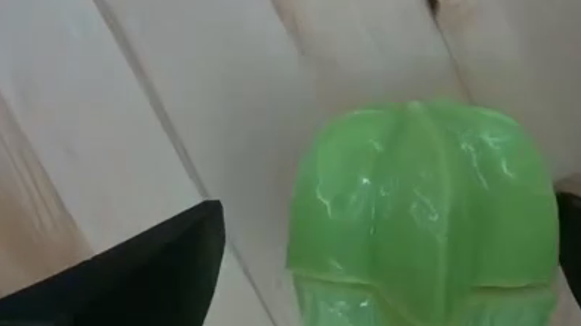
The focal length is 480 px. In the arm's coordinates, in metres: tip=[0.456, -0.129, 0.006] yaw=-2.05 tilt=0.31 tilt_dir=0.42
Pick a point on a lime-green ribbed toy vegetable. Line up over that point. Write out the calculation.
Lime-green ribbed toy vegetable: at (423, 240)
Going straight down, the gripper lands at: (385, 219)
Offset right in the image ≈ 0.011 m
Offset up in the image ≈ 0.006 m (measured parallel to the ground, though from here the point appears below the landing spot)
Image right, in the arm's axes = (cos(yaw), sin(yaw)) = (cos(-2.05), sin(-2.05)) = (-0.461, -0.887)
Image up, in the arm's axes = (-sin(yaw), cos(yaw)) = (0.887, -0.461)
Move = offset right × image right + offset up × image up = 0.011 × (-0.461, -0.887) + 0.006 × (0.887, -0.461) = (0.000, -0.013) m
New position = tip + move = (0.456, -0.129) + (0.000, -0.013) = (0.456, -0.142) m
Length of the move = √(0.000² + (-0.013)²) = 0.013 m
Lined up before moving (within 0.02 m)? 0.013 < 0.02, so yes
